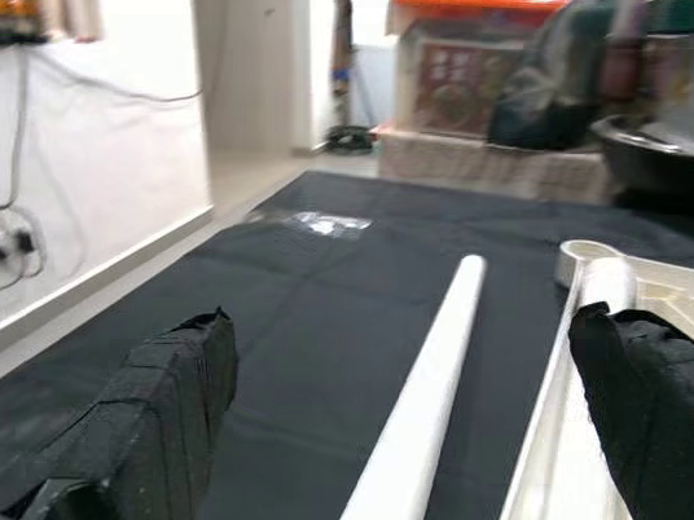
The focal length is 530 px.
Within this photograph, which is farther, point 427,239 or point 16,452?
point 427,239

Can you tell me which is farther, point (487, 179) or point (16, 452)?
point (487, 179)

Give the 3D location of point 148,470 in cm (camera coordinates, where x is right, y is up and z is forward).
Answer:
(-2.6, -2.7, 6.8)

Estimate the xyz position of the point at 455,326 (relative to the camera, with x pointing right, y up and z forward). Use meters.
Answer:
(0.085, -0.053, 0.411)

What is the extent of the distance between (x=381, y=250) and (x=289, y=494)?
13.21 inches

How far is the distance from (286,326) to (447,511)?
21.3cm

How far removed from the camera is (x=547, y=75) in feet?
3.541

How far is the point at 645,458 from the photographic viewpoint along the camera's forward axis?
0.252 feet

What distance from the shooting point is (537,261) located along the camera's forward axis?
1.881 feet

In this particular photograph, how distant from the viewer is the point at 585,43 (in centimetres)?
104.8

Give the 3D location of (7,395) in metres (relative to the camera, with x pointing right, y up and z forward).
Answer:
(-0.238, -0.095, 0.367)

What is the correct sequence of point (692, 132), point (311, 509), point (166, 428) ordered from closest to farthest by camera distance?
point (166, 428), point (311, 509), point (692, 132)

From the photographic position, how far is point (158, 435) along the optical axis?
7.1 cm

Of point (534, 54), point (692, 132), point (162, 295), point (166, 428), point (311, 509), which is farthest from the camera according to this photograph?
point (534, 54)

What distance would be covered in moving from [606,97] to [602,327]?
1180 millimetres

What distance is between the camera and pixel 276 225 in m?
0.650

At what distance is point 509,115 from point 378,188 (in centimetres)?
47.4

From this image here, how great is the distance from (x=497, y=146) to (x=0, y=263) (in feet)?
4.458

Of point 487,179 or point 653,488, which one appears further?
point 487,179

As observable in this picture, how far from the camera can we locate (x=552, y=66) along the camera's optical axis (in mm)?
1072

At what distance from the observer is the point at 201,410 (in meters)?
0.087

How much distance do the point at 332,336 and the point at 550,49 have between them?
35.50 inches

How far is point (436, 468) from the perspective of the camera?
313 mm
